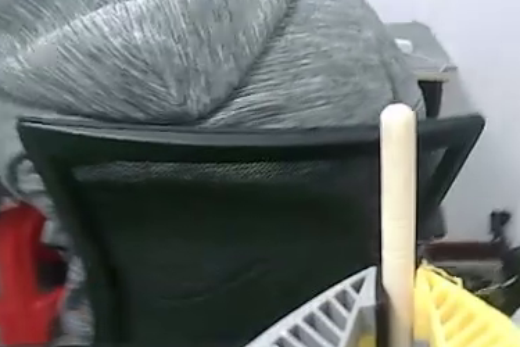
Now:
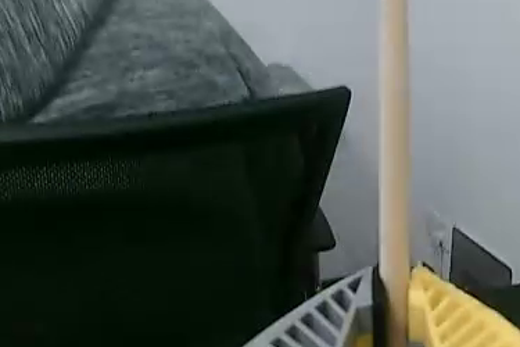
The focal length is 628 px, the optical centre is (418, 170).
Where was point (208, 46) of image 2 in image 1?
[365, 55]
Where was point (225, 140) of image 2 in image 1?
[367, 152]
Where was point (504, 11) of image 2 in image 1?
out of view
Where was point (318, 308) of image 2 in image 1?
on the gripper
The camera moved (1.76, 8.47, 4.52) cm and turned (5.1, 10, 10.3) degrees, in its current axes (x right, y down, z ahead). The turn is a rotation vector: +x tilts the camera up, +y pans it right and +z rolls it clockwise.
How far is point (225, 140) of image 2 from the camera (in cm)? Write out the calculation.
Same point in image 1: (367, 152)
Lens distortion: small
Without the rotation = (367, 152) rotated by (-5.1, -10, -10.3) degrees = (257, 228)
Disparity in y = 228 - 140 = 88 px
Pixels from centre = 228 - 170 = 58 px
Depth = (focal length * move down - pixels from centre * move ahead) / disparity = (628 * 8.47 - 58 * 4.52) / 88 = (5319.16 - 262.16) / 88 = 5057 / 88 = 57.5 cm
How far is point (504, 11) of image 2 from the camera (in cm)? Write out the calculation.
Same point in image 1: out of view, so can't triangulate
Estimated depth ≈ 124.7 cm
